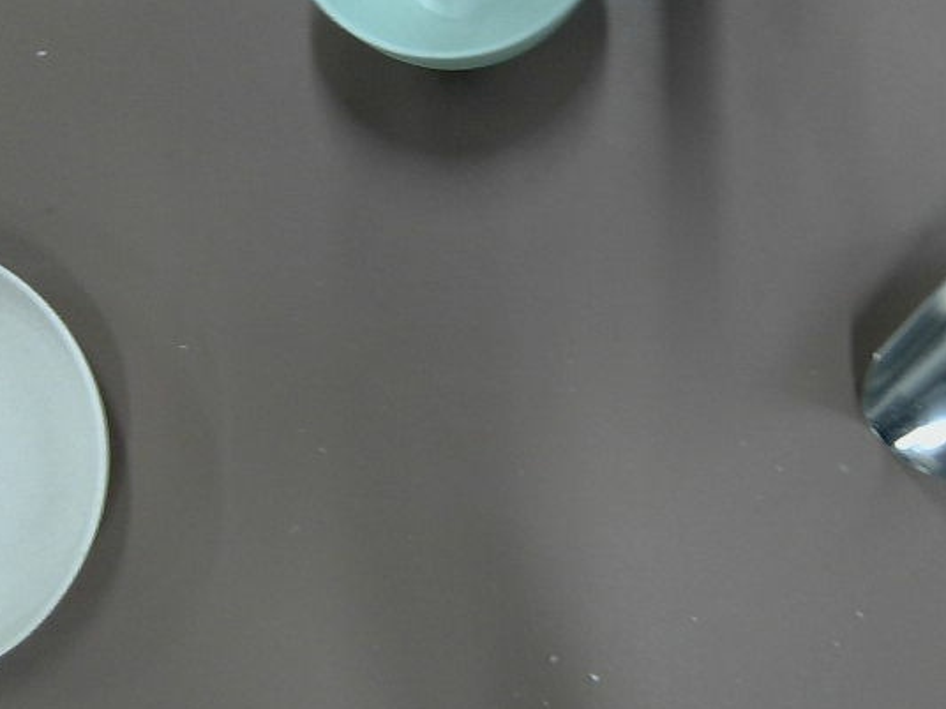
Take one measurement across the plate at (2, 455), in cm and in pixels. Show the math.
Real size ≈ 16.2 cm
Opposite edges: (20, 279), (20, 642)
Apparent size = 642 - 279 = 363 px
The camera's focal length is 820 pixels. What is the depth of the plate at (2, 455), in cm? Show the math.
Depth = focal length * real size / apparent size = 820 * 16.2 / 363 = 36.6 cm
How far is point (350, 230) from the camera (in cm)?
37.5
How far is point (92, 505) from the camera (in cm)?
37.3
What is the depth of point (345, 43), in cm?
37.7
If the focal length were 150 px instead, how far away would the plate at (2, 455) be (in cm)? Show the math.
Depth = focal length * real size / apparent size = 150 * 16.2 / 363 = 6.7 cm
